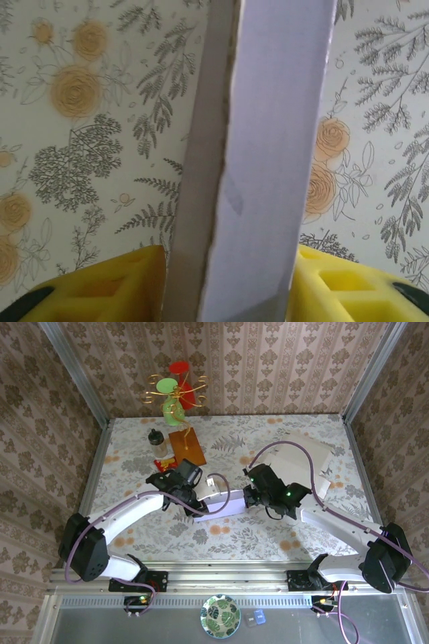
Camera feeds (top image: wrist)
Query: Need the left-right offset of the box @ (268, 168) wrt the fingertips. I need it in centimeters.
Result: right: 1.1 centimetres
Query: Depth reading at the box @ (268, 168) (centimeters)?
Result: 6.7 centimetres
